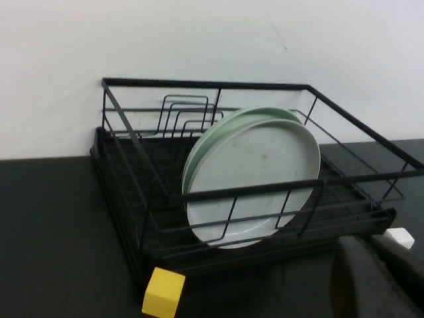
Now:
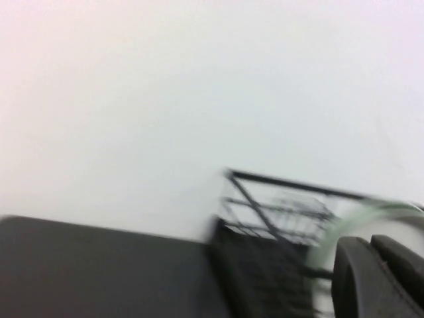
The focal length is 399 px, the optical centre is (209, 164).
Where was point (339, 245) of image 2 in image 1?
on the gripper
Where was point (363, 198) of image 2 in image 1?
[251, 83]
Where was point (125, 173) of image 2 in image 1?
out of view
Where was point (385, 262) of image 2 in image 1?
on the gripper
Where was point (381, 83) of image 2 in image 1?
out of view
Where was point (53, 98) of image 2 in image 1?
out of view
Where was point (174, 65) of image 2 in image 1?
out of view
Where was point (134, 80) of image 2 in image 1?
out of view
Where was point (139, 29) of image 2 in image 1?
out of view
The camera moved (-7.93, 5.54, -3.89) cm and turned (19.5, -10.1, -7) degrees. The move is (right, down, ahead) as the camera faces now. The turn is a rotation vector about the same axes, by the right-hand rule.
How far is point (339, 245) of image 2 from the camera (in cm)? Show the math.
In image 1: it moves with the camera, so can't triangulate
Depth ≈ 11.0 cm
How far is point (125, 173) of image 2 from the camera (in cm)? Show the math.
In image 1: out of view, so can't triangulate
Depth ≈ 65.1 cm
